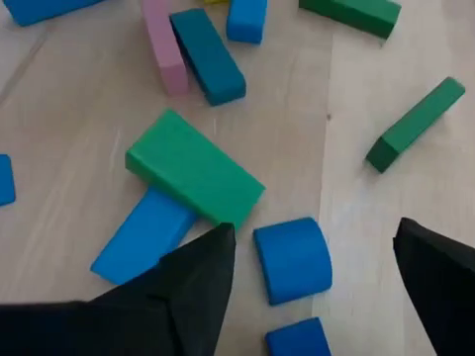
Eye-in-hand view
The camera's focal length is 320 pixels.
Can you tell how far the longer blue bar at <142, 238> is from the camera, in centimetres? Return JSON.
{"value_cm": 14.5}
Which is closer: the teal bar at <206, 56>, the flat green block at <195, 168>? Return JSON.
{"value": "flat green block"}
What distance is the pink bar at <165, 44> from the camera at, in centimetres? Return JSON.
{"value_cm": 18.4}
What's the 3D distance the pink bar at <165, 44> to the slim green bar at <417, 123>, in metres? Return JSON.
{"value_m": 0.152}
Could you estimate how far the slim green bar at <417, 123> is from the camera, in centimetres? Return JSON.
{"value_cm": 18.5}
